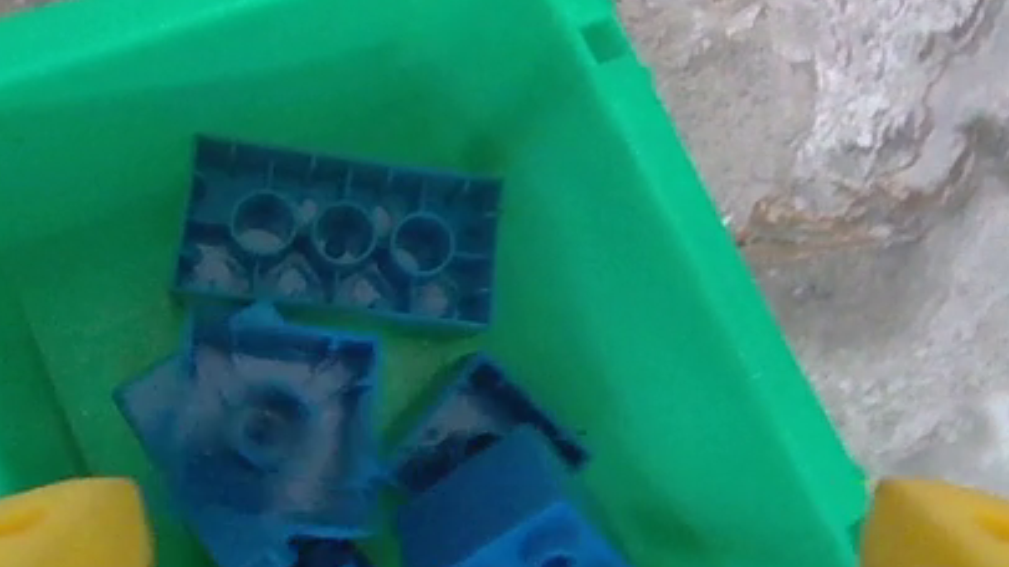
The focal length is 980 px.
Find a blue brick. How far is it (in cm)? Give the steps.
Position in the image: (287, 227)
Edge pixels: (188, 215), (493, 256)
Size in pixels = sqrt((493 - 188)**2 + (256 - 215)**2) = 308 px
True size ~ 6.2 cm
Depth = focal length * true size / size in pixels = 980 * 6.2 / 308 = 19.7 cm
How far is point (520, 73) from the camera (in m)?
0.180
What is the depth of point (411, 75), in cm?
19.5
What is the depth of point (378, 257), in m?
0.200
